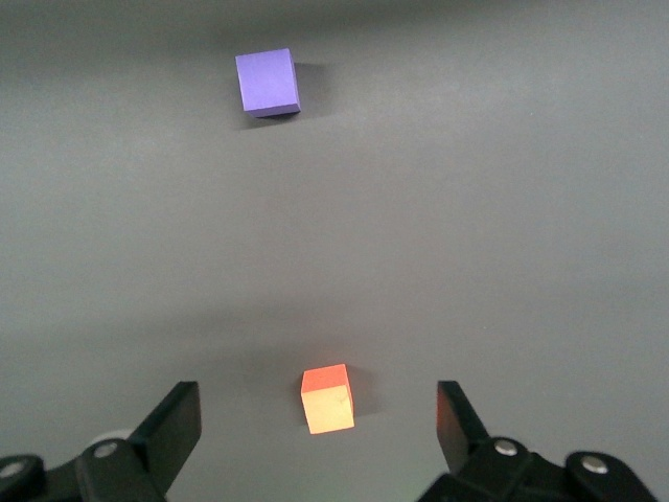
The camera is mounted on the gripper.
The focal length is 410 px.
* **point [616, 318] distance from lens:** 57 cm
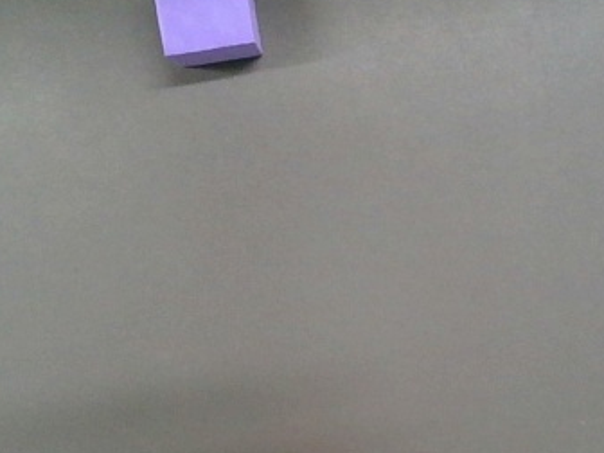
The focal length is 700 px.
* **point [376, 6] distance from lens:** 53 cm
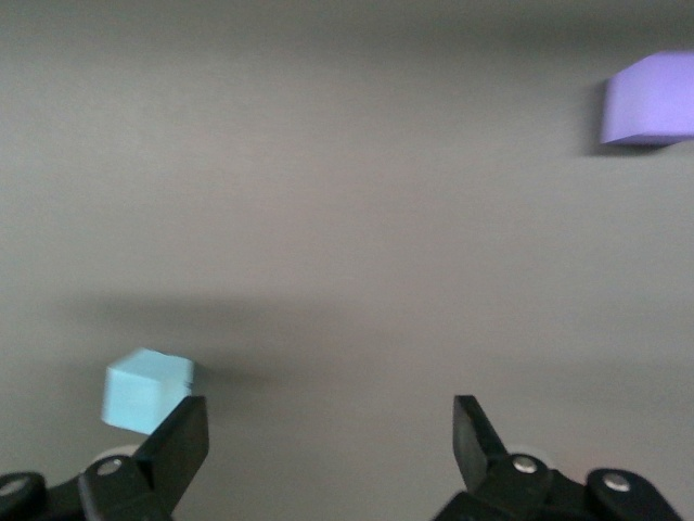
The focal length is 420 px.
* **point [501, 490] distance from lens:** 10 cm
